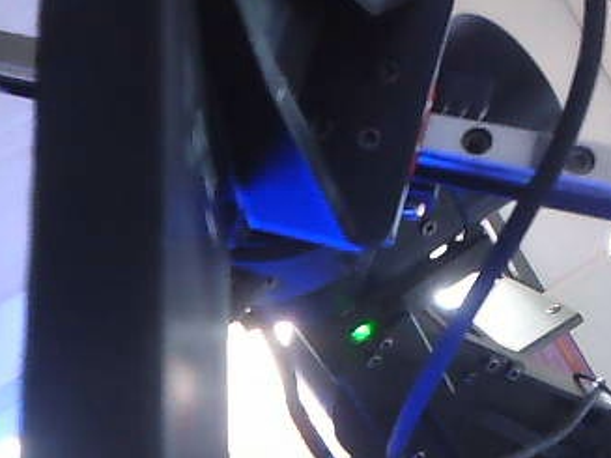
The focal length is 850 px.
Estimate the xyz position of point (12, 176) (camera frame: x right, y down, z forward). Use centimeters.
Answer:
(-21.2, -3.8, 60.0)

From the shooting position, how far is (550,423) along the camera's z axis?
1.084 ft

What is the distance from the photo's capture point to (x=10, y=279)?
60.1 centimetres

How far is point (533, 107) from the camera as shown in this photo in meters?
0.270

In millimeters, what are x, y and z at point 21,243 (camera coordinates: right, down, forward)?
(-207, 10, 602)

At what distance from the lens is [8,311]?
702 millimetres

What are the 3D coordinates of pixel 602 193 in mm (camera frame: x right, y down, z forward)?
(61, -7, 185)

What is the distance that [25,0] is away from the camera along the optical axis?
601 millimetres

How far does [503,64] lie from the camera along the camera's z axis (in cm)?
27.3

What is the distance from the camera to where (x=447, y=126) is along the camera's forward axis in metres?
0.181

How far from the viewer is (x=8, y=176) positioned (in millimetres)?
599

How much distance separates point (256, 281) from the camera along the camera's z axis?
255mm
